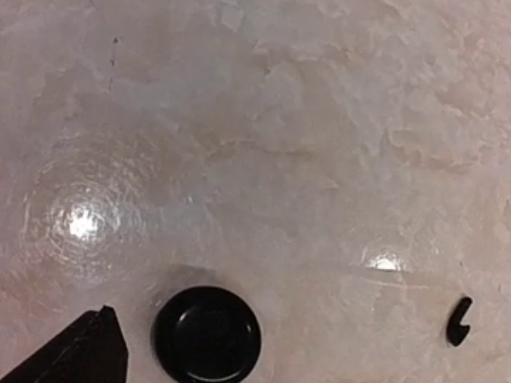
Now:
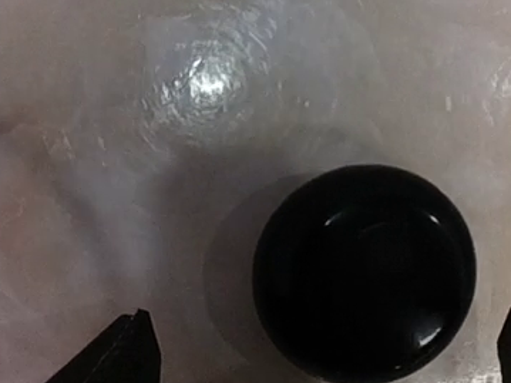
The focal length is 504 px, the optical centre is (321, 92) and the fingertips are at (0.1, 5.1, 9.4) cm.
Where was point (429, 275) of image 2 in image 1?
[235, 338]
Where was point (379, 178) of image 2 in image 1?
[216, 291]
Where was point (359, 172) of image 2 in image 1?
[207, 288]
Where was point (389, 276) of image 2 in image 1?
[216, 335]
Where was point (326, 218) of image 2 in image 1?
[188, 305]
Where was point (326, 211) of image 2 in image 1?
[190, 302]
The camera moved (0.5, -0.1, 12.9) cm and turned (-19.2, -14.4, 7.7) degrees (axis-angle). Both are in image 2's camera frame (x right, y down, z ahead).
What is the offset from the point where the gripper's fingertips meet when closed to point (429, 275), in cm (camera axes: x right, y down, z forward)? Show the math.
In image 1: (235, 338)
Lens distortion: too large to triangulate
Estimated depth ≈ 9.8 cm
Right of the camera ≈ 2.2 cm
Down from the camera ≈ 3.8 cm
Offset = (right, down, depth) - fingertips = (2.2, 3.8, 9.8) - (0.1, 5.1, 9.4) = (2.1, -1.3, 0.4) cm
Between the fingers? maybe
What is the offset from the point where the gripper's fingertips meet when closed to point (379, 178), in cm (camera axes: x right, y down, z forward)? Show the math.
In image 1: (216, 291)
Lens distortion: too large to triangulate
Estimated depth ≈ 10.2 cm
Right of the camera = (x - centre x) · depth / focal length = (379 - 321) · 10.2 / 504 = 1.2 cm
Down from the camera = (y - centre y) · depth / focal length = (178 - 92) · 10.2 / 504 = 1.7 cm
Offset = (right, down, depth) - fingertips = (1.2, 1.7, 10.2) - (0.1, 5.1, 9.4) = (1.1, -3.4, 0.8) cm
Between the fingers? no
